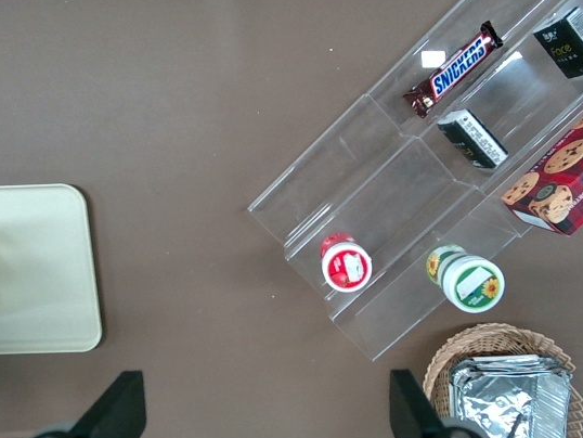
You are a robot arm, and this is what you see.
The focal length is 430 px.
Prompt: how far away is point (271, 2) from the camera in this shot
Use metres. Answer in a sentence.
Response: Measured from the camera, point (271, 2) is 0.562 metres away.

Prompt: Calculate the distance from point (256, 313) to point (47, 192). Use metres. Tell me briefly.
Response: Straight-line distance, point (256, 313) to point (47, 192): 0.339 metres.

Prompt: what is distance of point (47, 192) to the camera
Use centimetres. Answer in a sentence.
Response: In this image, the depth of point (47, 192) is roughly 60.9 centimetres.

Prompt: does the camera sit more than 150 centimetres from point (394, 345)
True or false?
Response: false

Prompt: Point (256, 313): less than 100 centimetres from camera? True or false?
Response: true

